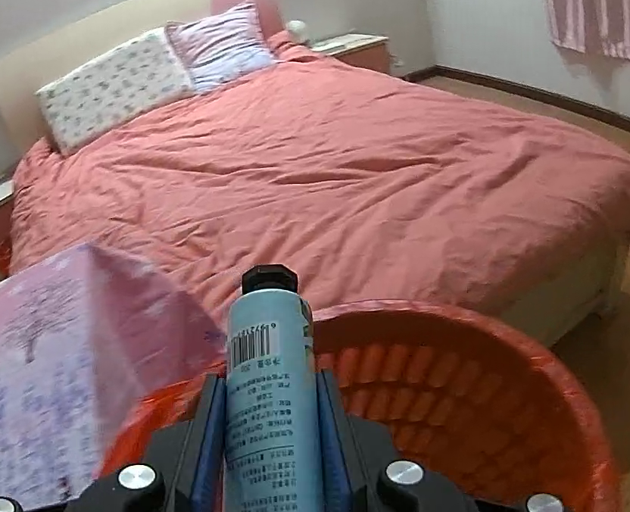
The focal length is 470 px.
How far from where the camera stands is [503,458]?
314mm

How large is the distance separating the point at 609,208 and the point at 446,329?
0.74 m

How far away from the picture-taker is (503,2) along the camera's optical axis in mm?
2278

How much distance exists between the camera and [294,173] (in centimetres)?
115.5

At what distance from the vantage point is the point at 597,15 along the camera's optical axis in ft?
5.80

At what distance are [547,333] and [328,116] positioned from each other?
91.4 centimetres

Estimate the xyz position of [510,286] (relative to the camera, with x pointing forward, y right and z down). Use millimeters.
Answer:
(726, 325, 48)

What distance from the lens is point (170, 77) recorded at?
1.99 meters

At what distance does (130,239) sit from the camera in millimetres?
1032

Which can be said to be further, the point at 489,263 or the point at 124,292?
the point at 489,263

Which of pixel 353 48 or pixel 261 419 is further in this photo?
pixel 353 48

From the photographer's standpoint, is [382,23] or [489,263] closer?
[489,263]

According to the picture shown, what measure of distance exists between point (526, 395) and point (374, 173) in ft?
2.80

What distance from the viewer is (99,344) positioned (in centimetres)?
36.7

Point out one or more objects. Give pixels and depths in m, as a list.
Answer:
- bed [332, 166]: 1.138 m

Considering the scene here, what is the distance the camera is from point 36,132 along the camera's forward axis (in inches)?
75.49

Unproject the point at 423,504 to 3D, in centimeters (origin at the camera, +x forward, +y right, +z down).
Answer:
(6.7, 1.8, 4.0)

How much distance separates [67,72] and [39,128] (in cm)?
30.3
